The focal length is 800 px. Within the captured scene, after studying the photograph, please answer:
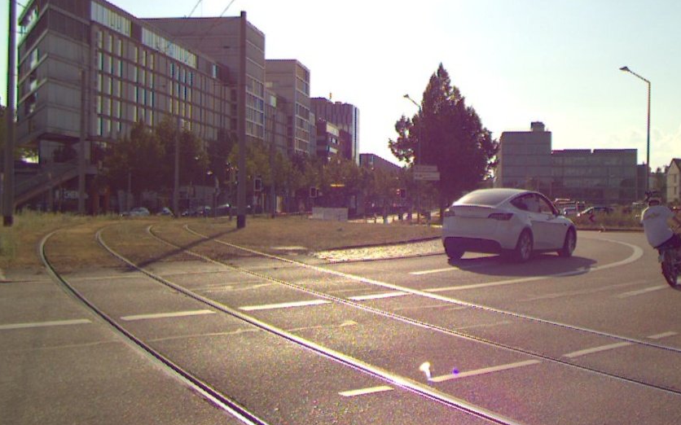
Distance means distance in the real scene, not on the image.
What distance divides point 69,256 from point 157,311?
7.09 metres

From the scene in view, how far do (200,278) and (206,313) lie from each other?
11.2ft

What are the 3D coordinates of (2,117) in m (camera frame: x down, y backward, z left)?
(-3.51, -31.77, 12.86)

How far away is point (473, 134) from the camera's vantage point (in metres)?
78.3

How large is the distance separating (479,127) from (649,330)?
71.0 m

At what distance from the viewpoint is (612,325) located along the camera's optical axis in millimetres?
8911

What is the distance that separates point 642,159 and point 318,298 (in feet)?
153

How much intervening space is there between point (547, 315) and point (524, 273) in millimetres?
4793

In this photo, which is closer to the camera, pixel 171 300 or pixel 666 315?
pixel 666 315

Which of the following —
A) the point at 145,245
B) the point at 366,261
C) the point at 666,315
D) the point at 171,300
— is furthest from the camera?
the point at 145,245

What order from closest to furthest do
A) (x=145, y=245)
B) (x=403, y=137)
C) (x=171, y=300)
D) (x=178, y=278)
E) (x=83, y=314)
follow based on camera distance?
(x=83, y=314) < (x=171, y=300) < (x=178, y=278) < (x=145, y=245) < (x=403, y=137)

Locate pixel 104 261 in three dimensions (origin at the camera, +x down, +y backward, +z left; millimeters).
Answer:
(842, -14858, 4210)

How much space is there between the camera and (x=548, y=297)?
11057mm

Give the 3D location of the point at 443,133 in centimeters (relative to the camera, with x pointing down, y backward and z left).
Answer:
(-719, -7486, -984)

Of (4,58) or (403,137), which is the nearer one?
(4,58)

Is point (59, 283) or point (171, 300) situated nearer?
point (171, 300)

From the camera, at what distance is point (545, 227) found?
18.9 m

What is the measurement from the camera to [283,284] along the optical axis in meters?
12.0

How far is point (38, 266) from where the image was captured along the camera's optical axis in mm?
13911

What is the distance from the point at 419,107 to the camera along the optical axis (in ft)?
254

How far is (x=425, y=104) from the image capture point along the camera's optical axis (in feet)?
253

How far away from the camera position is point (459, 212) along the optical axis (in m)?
17.0

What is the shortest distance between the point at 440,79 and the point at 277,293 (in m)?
69.8
